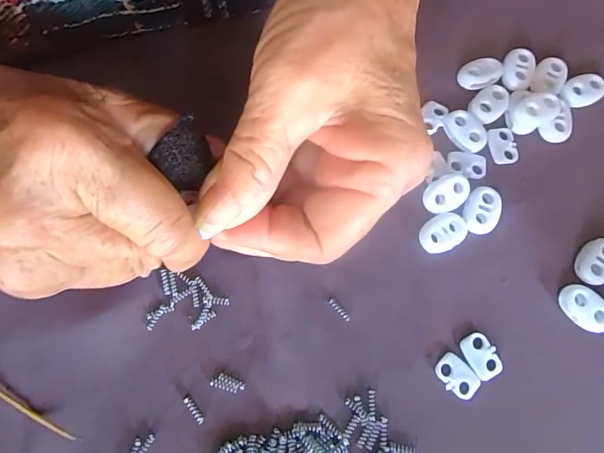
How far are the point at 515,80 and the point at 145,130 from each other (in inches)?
7.14

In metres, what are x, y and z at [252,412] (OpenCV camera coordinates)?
(-0.021, 0.077, 0.165)

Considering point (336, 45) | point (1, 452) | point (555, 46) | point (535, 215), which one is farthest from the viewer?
point (555, 46)

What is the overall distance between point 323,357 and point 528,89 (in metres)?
0.166

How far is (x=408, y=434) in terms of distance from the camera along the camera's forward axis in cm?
17.0

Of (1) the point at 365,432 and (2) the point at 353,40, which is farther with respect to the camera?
(1) the point at 365,432

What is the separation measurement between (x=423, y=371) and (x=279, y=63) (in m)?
0.138

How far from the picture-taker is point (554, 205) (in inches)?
7.96

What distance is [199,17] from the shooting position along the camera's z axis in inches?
7.64

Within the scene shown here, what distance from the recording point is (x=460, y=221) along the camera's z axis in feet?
0.622

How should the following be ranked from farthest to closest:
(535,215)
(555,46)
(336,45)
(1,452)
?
(555,46)
(535,215)
(1,452)
(336,45)

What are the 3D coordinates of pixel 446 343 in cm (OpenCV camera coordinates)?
(6.2, 5.1, 18.2)

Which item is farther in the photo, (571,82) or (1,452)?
(571,82)

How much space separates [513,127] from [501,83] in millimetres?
25

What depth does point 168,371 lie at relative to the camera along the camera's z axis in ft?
0.539

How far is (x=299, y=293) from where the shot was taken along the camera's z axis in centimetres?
17.6

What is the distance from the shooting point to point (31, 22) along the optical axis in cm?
16.5

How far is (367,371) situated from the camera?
0.174 metres

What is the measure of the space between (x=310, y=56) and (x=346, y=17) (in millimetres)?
17

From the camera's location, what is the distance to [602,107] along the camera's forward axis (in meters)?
0.215

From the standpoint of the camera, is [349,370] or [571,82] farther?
[571,82]

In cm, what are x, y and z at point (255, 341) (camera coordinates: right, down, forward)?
(-2.0, 4.9, 17.0)

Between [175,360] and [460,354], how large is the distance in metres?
0.122
